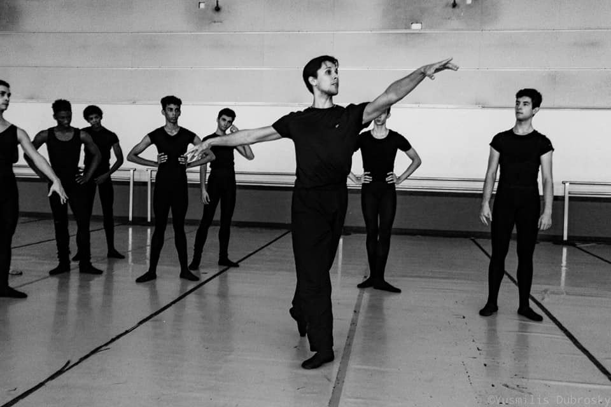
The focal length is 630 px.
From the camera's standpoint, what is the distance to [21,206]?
1171cm

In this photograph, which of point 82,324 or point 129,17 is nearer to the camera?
point 82,324

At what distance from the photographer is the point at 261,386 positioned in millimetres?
3199

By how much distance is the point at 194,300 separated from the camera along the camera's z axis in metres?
5.12

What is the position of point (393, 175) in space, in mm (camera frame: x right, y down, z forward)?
(780, -251, 5617)

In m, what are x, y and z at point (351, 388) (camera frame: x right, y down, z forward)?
(0.23, 0.93, 3.19)

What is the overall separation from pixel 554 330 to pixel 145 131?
8.45 meters

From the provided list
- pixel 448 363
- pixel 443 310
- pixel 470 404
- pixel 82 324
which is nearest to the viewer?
pixel 470 404

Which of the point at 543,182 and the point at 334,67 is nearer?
the point at 334,67

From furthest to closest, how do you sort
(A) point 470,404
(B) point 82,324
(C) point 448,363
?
(B) point 82,324 > (C) point 448,363 > (A) point 470,404

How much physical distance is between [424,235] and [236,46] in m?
4.56

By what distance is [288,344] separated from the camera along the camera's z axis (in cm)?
399

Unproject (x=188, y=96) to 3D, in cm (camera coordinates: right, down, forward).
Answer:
(-207, -188, 1116)

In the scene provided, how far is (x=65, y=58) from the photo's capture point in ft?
37.3

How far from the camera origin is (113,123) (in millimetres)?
11320

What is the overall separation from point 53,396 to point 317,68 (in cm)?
212

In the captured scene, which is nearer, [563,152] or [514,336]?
[514,336]

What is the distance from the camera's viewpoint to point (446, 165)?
1053cm

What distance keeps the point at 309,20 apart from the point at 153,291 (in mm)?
6759

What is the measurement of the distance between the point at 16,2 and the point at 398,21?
22.5 feet

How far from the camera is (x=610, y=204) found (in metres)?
9.98

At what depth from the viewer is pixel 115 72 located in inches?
445

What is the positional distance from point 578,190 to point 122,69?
7984 millimetres
